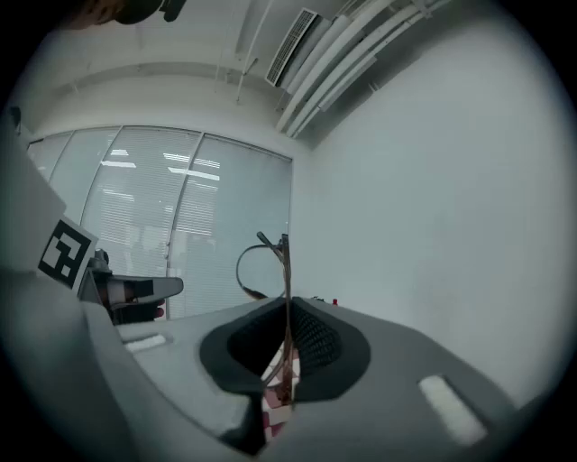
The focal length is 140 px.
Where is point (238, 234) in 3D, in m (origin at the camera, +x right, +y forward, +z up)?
(-0.465, 1.185, -0.020)

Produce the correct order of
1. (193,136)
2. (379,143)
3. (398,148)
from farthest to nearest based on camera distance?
(193,136)
(379,143)
(398,148)

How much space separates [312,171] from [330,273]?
123.0cm

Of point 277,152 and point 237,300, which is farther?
point 277,152

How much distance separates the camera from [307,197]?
1.565 m

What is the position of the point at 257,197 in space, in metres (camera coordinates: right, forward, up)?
(-0.324, 1.311, 0.346)

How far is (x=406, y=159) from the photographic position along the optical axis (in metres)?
0.639

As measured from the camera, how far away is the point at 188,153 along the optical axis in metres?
1.040

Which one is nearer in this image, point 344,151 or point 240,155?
point 344,151

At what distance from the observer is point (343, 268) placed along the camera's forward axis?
3.346 ft

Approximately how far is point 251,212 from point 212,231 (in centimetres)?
40.1

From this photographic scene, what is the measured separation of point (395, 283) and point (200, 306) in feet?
4.708

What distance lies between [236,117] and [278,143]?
0.604 m

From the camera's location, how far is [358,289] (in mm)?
861

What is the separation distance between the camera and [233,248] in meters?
1.146

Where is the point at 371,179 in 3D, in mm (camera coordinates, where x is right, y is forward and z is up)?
(602, 879, 389)

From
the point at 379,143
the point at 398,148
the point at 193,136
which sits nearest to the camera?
the point at 398,148

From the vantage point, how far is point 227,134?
120.0cm

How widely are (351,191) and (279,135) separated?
3.921ft

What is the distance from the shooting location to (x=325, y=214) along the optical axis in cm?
131.7

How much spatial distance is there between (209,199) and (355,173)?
4.220 feet

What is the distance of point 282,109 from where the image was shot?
1596 millimetres
